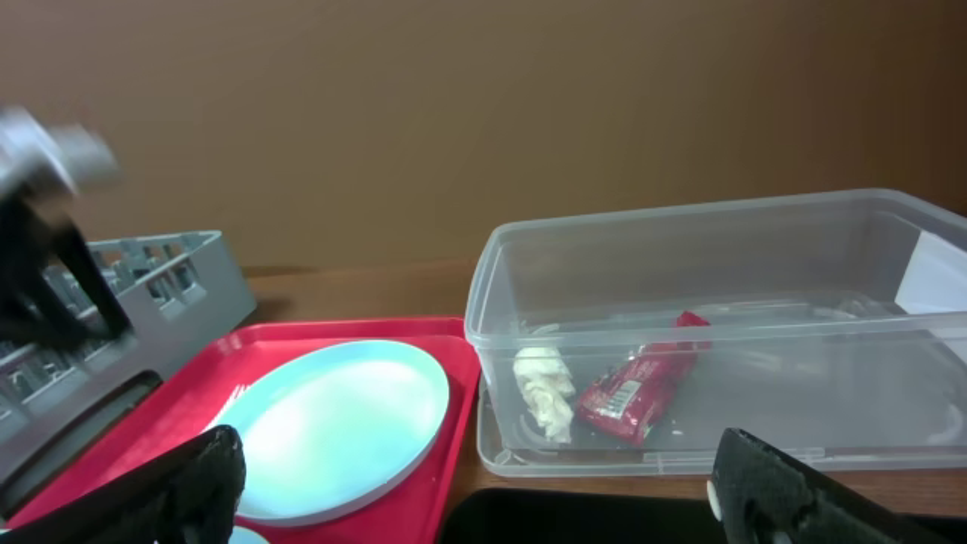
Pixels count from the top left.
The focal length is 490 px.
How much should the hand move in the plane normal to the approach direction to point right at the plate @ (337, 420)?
Left: 11.2 cm, down: 19.6 cm.
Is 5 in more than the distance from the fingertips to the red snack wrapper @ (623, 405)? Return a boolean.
False
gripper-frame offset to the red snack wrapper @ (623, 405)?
Right: 8.4 cm, down: 12.1 cm, forward: 15.8 cm.
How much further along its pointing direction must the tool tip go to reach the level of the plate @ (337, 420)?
22.8 cm.
